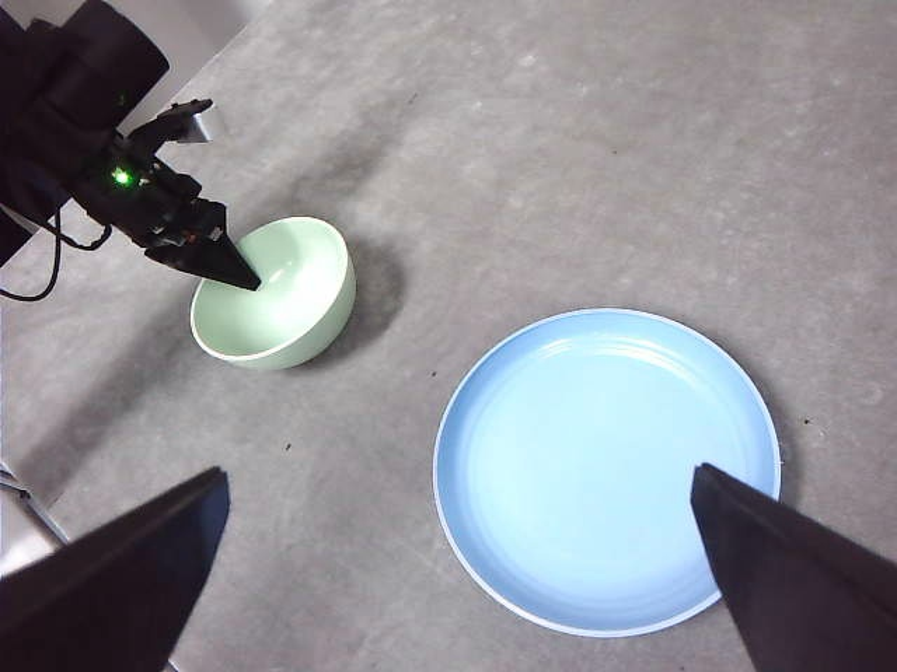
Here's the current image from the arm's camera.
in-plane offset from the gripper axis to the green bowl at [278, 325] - 152 mm to the left and 113 mm down
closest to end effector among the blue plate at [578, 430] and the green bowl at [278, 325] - the blue plate
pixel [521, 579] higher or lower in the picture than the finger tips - lower
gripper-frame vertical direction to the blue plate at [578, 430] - down
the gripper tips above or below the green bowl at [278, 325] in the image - below
